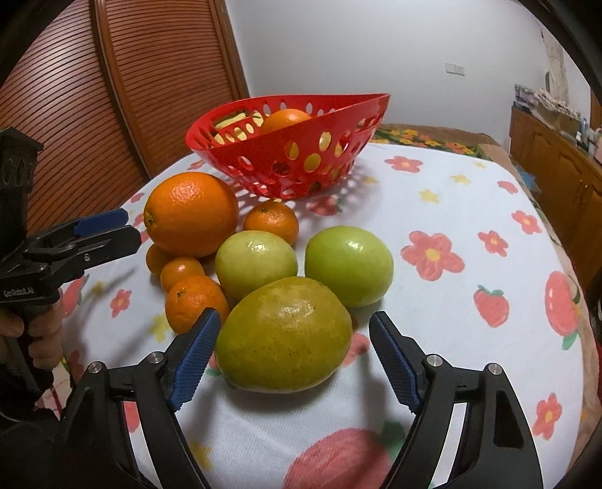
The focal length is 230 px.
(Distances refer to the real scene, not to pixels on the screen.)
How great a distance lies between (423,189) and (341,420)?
243 mm

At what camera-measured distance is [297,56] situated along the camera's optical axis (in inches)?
60.93

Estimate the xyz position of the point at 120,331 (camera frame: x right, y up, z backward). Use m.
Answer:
(-0.164, -0.077, -0.162)

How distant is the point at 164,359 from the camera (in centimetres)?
6.9

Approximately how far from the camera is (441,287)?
0.144 metres

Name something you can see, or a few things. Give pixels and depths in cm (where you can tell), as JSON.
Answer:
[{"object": "larger yellow-green fruit", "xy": [286, 335], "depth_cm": 8.8}, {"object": "white cloth", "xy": [470, 211], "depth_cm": 19.2}, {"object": "red perforated basket", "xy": [301, 124], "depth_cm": 14.7}, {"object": "wooden louvred door", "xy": [113, 94]}]

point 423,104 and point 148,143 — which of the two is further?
point 423,104

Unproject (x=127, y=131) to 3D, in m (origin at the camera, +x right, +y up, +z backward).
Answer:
(-0.640, 0.450, -0.625)

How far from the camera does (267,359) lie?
3.39 inches

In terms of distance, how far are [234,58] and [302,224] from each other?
4.462ft

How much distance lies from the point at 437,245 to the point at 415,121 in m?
2.071

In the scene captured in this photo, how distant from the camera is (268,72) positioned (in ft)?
5.716

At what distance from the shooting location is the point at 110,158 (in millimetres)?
603

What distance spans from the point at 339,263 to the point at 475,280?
0.386ft

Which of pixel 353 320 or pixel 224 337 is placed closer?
pixel 224 337

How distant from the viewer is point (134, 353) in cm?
14.5

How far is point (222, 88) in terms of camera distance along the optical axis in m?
0.994

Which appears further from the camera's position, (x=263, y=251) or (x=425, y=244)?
(x=425, y=244)
